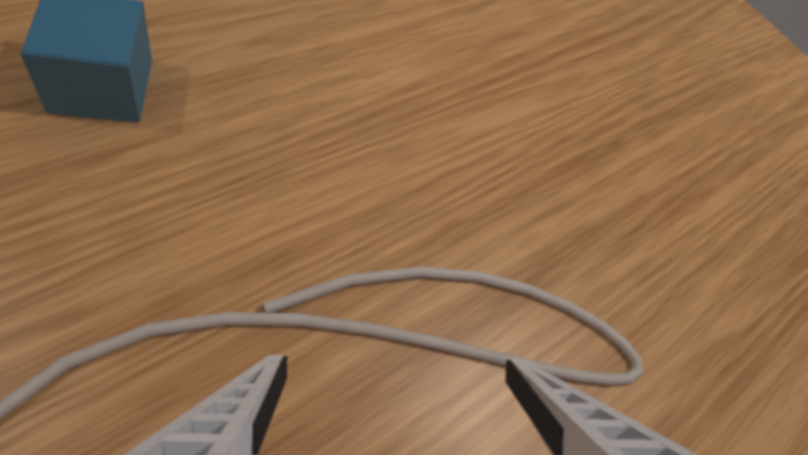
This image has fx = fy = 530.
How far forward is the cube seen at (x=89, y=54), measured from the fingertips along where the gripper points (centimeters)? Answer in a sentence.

Ignoring sideways offset, the cube seen at (x=89, y=54) is ahead of the fingertips along the approach axis by 11 cm.

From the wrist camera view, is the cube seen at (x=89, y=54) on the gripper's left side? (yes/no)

Yes.

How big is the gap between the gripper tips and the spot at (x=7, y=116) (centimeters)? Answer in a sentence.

The distance separating the spot at (x=7, y=116) from the fingertips is 25 cm.

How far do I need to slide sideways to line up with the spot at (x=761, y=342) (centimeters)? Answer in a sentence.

The lateral offset of the spot at (x=761, y=342) from the gripper fingertips is 23 cm to the right.

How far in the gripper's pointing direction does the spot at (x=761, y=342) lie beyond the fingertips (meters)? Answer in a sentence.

Along the tool axis, the spot at (x=761, y=342) sits beyond the tool tip by 0.17 m.

